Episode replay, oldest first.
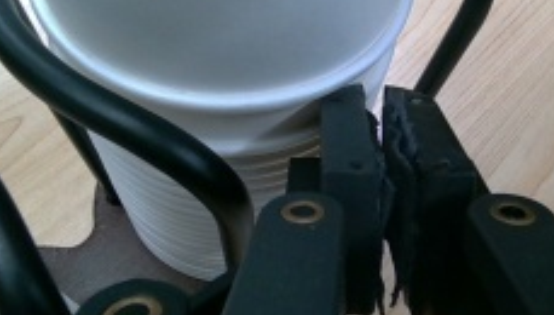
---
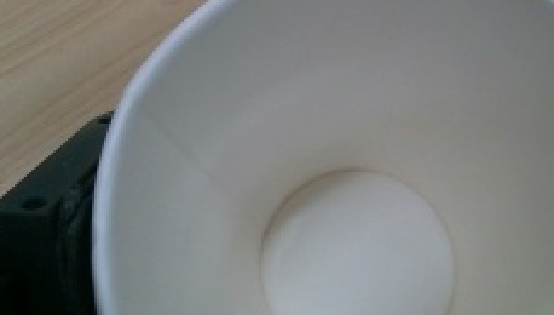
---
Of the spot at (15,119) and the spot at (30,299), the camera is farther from the spot at (15,119).
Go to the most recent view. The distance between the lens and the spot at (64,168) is 7 centimetres.
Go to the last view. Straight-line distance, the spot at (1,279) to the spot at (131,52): 11 centimetres.
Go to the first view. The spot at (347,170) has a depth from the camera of 7 centimetres.
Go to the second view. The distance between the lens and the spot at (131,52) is 17 centimetres.
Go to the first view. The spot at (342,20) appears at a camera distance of 8 centimetres.
